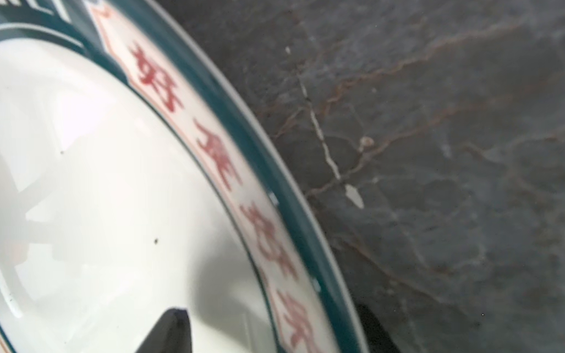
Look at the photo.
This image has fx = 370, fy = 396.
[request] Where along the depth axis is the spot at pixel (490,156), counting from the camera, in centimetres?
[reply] 7.6 cm.
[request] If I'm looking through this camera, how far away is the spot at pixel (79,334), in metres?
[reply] 0.143 m.
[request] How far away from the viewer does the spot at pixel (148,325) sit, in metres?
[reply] 0.122 m.
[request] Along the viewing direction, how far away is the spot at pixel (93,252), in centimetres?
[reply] 12.0 cm.
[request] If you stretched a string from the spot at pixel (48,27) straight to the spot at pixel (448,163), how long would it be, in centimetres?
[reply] 9.6 cm.
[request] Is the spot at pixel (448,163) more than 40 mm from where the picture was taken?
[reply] Yes.
